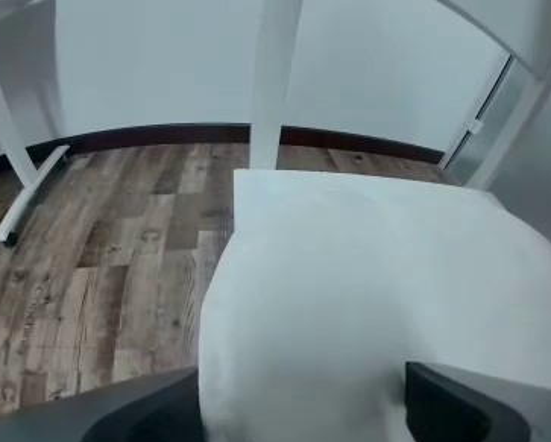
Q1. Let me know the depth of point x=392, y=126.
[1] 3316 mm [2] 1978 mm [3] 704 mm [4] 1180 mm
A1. [4] 1180 mm

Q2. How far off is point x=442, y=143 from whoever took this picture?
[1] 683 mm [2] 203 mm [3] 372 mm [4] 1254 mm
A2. [4] 1254 mm

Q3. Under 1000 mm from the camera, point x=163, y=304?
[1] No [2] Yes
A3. [2] Yes

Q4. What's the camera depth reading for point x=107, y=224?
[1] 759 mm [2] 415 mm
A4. [1] 759 mm

